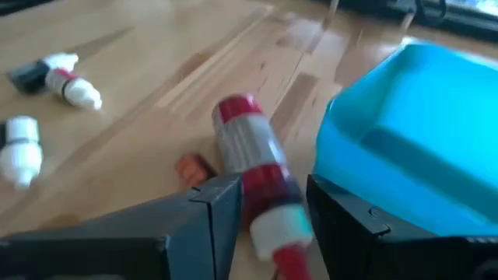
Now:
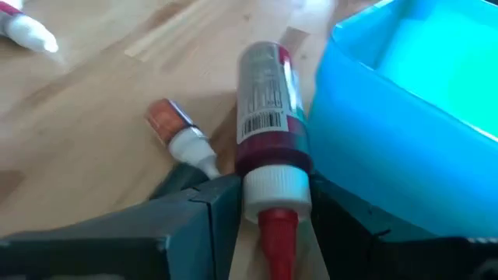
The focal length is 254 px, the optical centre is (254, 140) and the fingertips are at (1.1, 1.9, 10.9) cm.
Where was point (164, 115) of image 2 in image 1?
[191, 168]
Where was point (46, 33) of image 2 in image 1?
[95, 92]
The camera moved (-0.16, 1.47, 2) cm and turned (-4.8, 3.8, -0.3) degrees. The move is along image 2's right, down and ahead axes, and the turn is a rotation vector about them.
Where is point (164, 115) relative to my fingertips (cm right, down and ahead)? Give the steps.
Same point in image 1: (191, 168)
Lens distortion: small
With the camera's turn undone = (191, 168) rotated by (4.8, -3.8, 0.3) degrees = (173, 147)
Disparity in y = 147 - 115 = 32 px
Pixels from centre = 147 - 140 = 7 px
Depth = (focal length · move down - pixels from centre · move ahead) / disparity = (254 · 1.47 - 7 · 2) / 32 = (373.38 - 14) / 32 = 359.38 / 32 = 11.2 cm
Right of the camera = (x - centre x) · depth / focal length = (164 - 254) · 11.2 / 254 = -4.0 cm
Down from the camera = (y - centre y) · depth / focal length = (115 - 140) · 11.2 / 254 = -1.1 cm
From the fingertips = (right, down, depth) - fingertips = (-4.0, -1.1, 11.2) - (1.1, 1.9, 10.9) = (-5.1, -3.0, 0.3) cm
Between the fingers? no
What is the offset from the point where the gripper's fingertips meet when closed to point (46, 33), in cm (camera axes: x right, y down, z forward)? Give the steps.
Same point in image 1: (95, 92)
Lens distortion: small
With the camera's turn undone = (95, 92) rotated by (4.8, -3.8, 0.3) degrees = (67, 66)
Disparity in y = 66 - 33 = 33 px
Pixels from centre = 66 - 140 = -74 px
Depth = (focal length · move down - pixels from centre · move ahead) / disparity = (254 · 1.47 - (-74) · 2) / 33 = (373.38 - (-148)) / 33 = 521.38 / 33 = 15.8 cm
Right of the camera ≈ -13.1 cm
Down from the camera ≈ -6.8 cm
From the fingertips = (right, down, depth) - fingertips = (-13.1, -6.8, 15.8) - (1.1, 1.9, 10.9) = (-14.2, -8.7, 4.9) cm
Between the fingers? no
